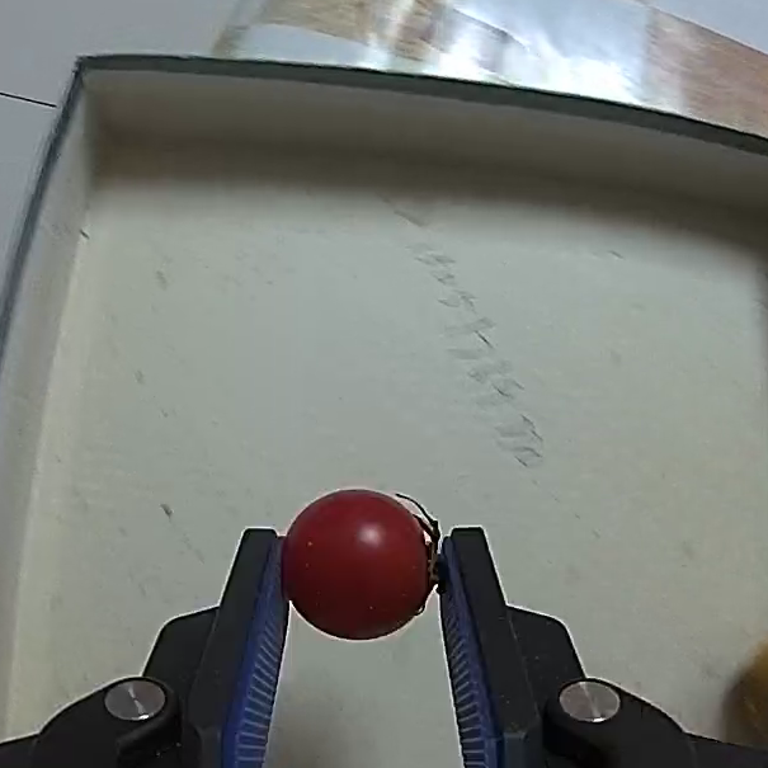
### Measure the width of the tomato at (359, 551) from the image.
2.2 cm

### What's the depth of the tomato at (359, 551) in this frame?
10.9 cm

